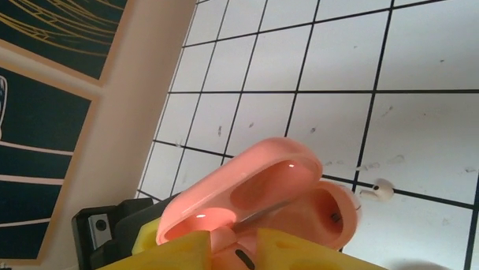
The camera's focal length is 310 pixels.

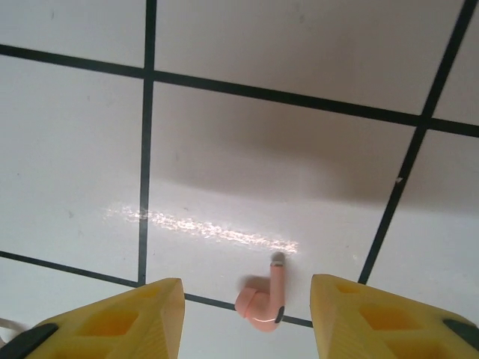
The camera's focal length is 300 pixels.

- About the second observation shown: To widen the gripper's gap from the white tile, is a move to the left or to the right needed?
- Right
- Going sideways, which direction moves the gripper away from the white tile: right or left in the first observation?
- Left
